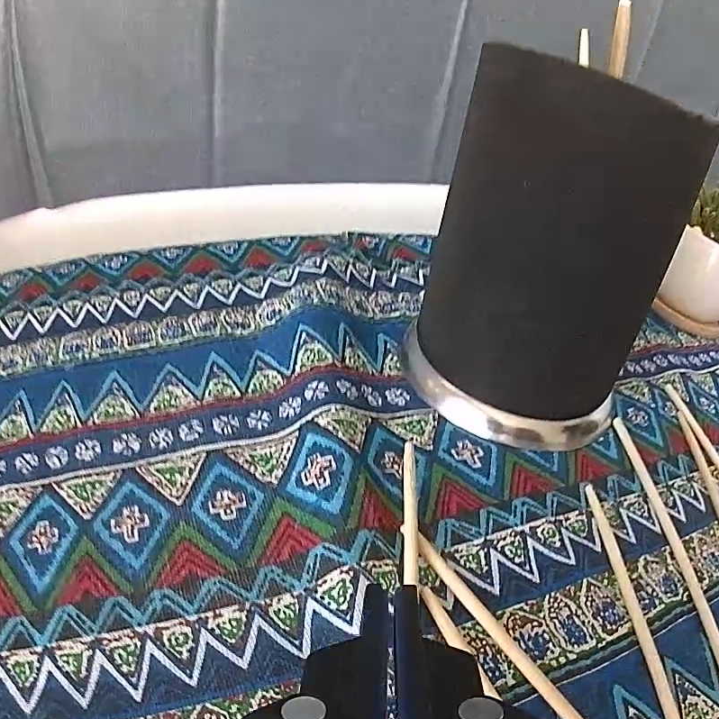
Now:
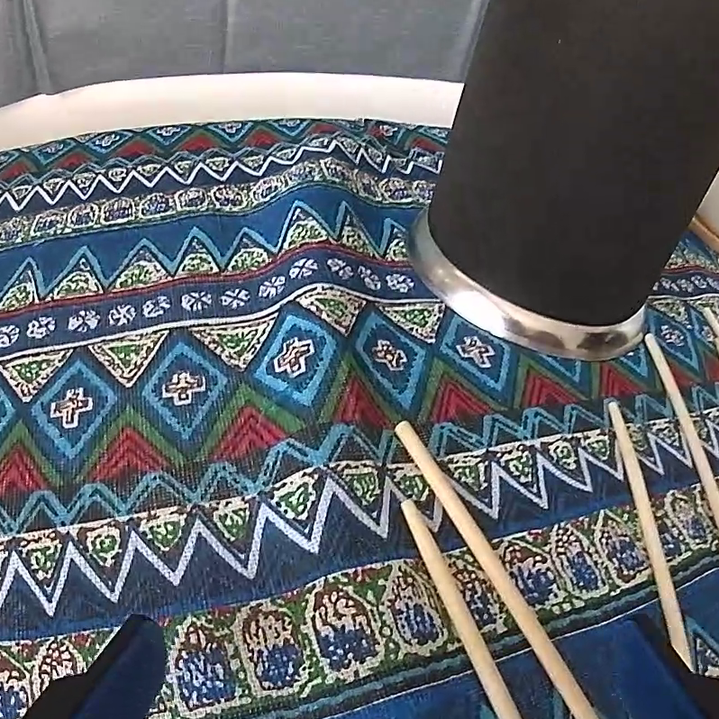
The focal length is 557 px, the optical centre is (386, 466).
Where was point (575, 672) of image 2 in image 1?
[576, 707]
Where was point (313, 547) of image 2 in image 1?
[355, 630]
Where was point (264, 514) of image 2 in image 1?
[311, 606]
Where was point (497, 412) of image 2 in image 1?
[491, 505]
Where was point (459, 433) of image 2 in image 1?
[460, 527]
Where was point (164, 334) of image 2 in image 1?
[202, 456]
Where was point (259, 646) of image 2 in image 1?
hidden
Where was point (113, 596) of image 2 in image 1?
[192, 682]
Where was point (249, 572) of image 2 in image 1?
[304, 654]
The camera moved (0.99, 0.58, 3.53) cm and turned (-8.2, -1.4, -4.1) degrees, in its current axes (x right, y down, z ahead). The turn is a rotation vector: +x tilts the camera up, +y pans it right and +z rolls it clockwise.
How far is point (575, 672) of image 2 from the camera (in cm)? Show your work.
Same point in image 1: (576, 707)
Lens distortion: too large to triangulate
Depth ~ 13.5 cm
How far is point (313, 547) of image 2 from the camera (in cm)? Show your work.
Same point in image 1: (355, 630)
Lens distortion: small
With the camera's turn undone = (355, 630) rotated by (8.2, 1.4, 4.1) degrees = (361, 544)
Disparity in x = 361 - 313 = 48 px
Pixels from centre = 361 - 386 = -25 px
Depth = (focal length * move right - pixels from centre * move ahead) / disparity = (557 * 0.99 - (-25) * 3.53) / 48 = (551.43 - (-88.25)) / 48 = 639.68 / 48 = 13.3 cm
